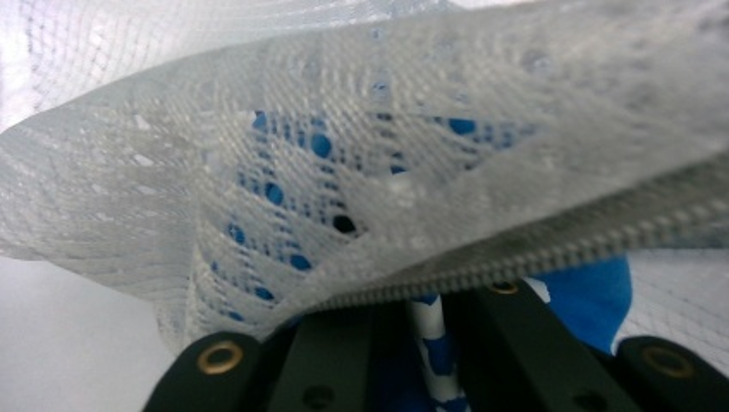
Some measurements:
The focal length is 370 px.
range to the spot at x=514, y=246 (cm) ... 6
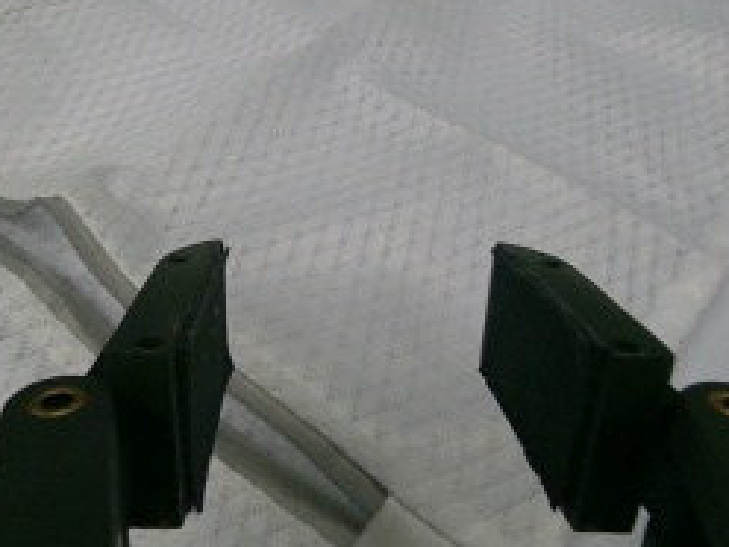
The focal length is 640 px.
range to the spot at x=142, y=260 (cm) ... 16
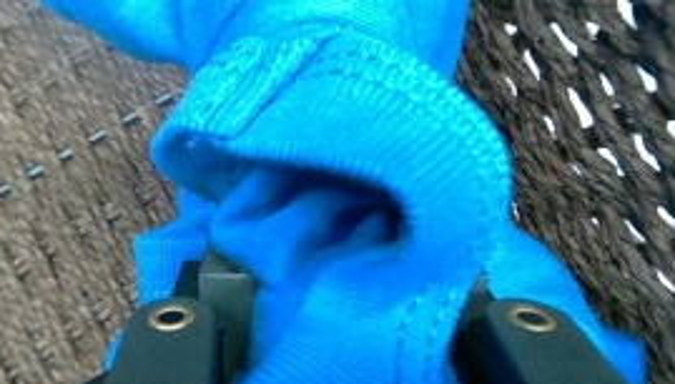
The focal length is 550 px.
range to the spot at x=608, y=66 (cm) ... 11
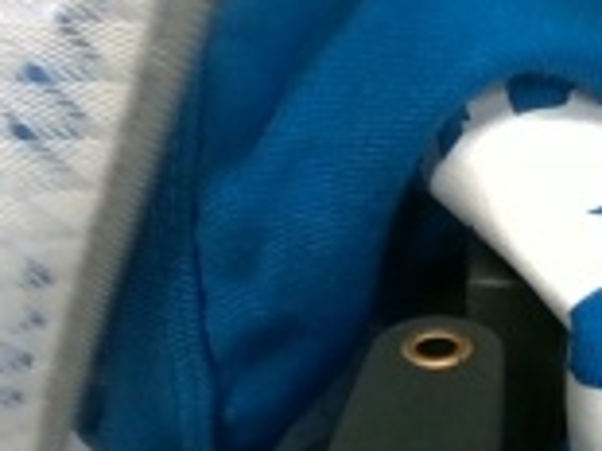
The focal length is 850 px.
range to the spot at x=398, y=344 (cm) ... 7
